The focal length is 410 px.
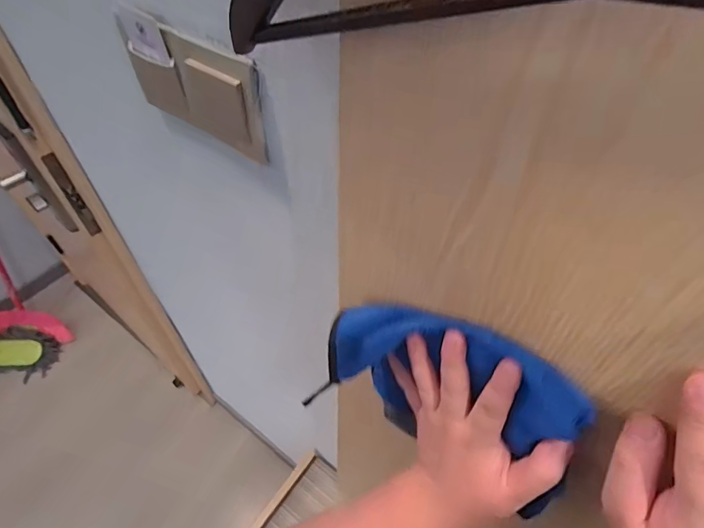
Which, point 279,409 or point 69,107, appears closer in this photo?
point 69,107

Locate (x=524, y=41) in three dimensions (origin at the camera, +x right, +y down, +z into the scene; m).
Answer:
(0.068, -0.088, 0.160)

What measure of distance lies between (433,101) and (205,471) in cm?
163.3

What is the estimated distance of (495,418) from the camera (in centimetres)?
29.9

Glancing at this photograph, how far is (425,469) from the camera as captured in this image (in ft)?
1.197

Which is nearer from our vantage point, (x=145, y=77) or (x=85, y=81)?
(x=145, y=77)

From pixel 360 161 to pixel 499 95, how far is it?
9.9 centimetres

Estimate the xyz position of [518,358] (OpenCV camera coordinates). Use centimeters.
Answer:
(10.9, 6.1, 26.9)

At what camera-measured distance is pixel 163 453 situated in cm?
146.9

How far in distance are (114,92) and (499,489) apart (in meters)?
0.915

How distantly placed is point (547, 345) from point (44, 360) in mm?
1989

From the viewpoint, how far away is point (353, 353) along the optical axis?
0.336 meters

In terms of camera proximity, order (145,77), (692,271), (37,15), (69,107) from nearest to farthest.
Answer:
(692,271), (145,77), (37,15), (69,107)

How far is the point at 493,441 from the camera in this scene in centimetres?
31.0

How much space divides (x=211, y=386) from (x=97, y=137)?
1019 millimetres

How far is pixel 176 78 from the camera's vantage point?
0.364m

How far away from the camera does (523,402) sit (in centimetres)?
28.2

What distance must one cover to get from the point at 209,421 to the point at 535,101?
5.298 feet

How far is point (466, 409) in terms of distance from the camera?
1.037 ft

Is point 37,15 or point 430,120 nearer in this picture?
point 430,120

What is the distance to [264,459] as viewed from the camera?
61.92 inches

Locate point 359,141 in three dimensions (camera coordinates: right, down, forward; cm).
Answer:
(0.5, -7.5, 24.9)

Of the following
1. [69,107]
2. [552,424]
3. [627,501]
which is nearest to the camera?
[627,501]
